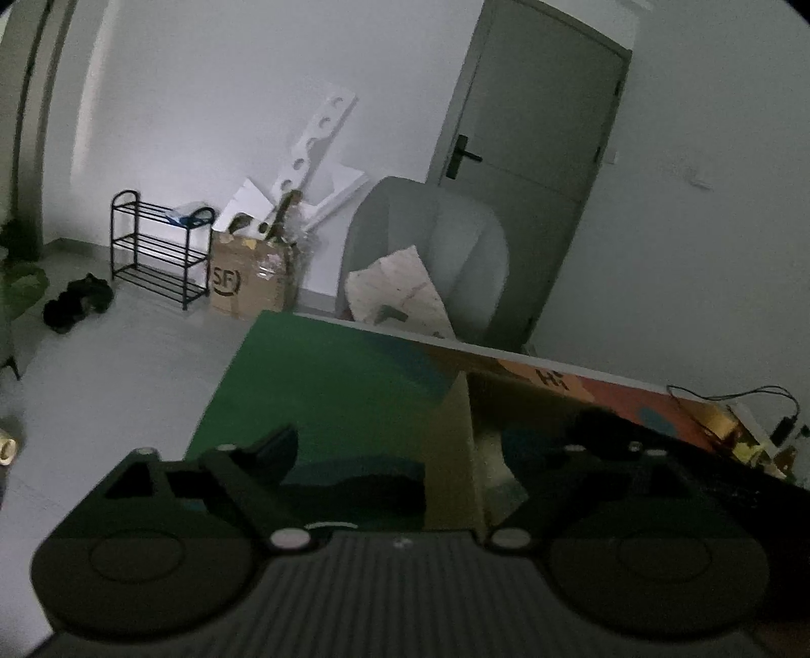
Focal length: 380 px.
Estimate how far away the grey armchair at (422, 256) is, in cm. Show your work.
Physical span ≈ 44.9 cm
Edge pixels: (346, 240), (507, 275)
Apparent span = √((507 - 346)² + (275 - 240)²) = 165 px
Depth = focal length · physical span / apparent span = 380 · 44.9 / 165 = 103.4 cm
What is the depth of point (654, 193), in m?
1.261
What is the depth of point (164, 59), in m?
1.284
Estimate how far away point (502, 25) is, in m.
1.340
